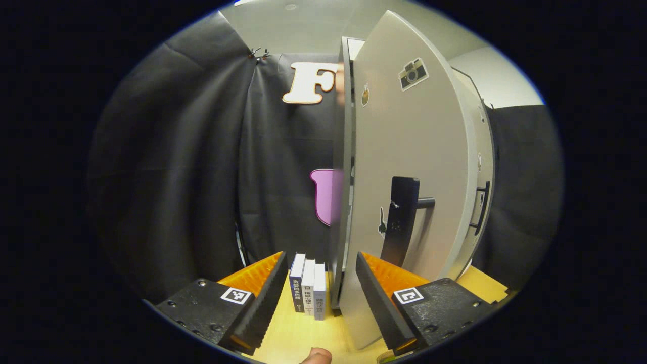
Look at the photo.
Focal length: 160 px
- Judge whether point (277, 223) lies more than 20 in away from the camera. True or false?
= True
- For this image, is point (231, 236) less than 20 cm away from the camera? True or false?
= False
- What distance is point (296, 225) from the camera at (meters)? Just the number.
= 0.727
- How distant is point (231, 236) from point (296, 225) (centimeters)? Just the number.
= 30.7
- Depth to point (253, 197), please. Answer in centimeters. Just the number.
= 65.9
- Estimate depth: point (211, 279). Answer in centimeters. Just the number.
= 37.6
